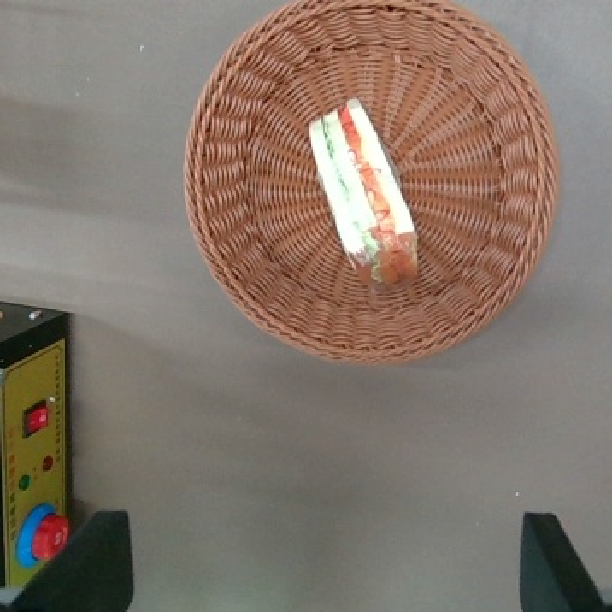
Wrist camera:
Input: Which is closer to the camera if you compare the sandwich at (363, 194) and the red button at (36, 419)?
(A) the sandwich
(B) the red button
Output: A
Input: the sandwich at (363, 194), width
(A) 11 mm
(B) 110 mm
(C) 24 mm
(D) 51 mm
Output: D
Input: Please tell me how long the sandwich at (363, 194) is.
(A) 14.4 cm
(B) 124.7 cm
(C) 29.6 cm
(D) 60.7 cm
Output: A
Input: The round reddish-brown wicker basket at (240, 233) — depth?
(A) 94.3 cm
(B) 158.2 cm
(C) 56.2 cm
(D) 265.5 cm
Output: C
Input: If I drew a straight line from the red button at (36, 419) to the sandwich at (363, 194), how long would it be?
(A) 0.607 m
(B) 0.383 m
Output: B
